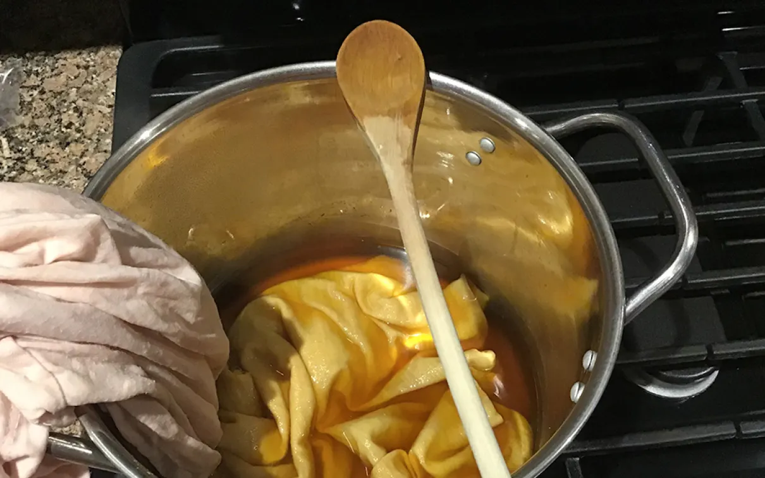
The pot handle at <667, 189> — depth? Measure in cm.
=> About 53.6 centimeters.
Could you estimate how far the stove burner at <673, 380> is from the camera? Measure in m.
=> About 0.581 meters.
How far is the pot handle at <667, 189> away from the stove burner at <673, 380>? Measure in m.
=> About 0.111 meters.
